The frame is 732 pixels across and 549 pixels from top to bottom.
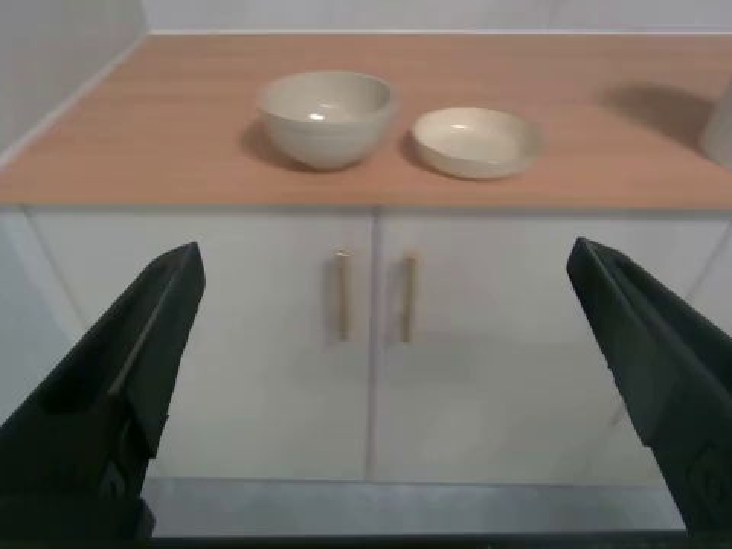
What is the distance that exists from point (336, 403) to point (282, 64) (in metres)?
0.517

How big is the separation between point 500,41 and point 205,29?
51.5 centimetres

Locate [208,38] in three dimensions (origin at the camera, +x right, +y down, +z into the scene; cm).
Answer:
(-27.2, -40.5, 84.4)

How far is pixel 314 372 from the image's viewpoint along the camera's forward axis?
2.109 feet

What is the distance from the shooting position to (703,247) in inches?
19.99

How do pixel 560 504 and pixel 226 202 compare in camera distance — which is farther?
pixel 560 504

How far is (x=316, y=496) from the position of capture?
0.877 m

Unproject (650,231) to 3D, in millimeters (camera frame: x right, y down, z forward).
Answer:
(283, -43, 500)

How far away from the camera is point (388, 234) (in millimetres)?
501

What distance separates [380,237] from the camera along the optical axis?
1.655ft

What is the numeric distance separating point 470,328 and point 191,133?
40.2cm

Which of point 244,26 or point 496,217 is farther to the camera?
point 244,26

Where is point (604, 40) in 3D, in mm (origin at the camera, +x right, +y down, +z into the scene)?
(399, -393, 840)

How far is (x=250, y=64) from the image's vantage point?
30.02 inches

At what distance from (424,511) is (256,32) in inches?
35.63

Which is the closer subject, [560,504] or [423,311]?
[423,311]

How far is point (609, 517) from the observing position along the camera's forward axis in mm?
858

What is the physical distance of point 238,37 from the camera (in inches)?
33.61

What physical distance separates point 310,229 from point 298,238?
1.8 centimetres

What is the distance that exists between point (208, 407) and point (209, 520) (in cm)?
32.4

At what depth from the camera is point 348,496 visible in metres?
0.882
